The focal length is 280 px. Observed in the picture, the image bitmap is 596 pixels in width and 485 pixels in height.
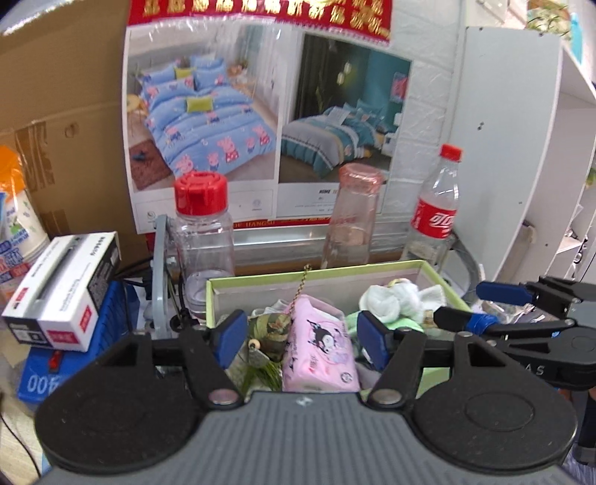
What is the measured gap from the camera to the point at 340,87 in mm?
340

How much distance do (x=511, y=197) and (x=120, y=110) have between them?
56.5 cm

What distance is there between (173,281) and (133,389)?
9.76 inches

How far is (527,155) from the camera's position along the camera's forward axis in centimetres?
29.6

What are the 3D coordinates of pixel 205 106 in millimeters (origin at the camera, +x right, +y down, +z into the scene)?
(-124, -174, 293)

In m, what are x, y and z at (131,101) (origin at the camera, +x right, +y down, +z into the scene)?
(-0.210, -0.176, 0.249)

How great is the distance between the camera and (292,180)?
39.5 cm

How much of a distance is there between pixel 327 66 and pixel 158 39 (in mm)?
225

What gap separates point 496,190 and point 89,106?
0.605 meters

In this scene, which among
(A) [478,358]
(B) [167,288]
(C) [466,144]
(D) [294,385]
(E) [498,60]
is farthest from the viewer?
(C) [466,144]

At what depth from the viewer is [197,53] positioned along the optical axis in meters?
0.252

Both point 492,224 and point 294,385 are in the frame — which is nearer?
point 294,385

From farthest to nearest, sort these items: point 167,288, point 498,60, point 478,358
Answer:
1. point 498,60
2. point 167,288
3. point 478,358

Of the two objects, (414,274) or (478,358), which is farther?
(414,274)

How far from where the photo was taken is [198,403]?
0.057 metres

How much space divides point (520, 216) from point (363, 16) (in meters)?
0.376

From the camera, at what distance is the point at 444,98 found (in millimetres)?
409

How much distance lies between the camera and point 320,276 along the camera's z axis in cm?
31.5

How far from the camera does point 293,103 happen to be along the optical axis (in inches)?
13.16

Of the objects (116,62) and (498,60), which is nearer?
(116,62)

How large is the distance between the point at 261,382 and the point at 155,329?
0.107 metres

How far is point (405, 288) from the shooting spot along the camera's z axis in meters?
0.276

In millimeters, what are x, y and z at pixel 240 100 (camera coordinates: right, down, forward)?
(-83, -184, 306)
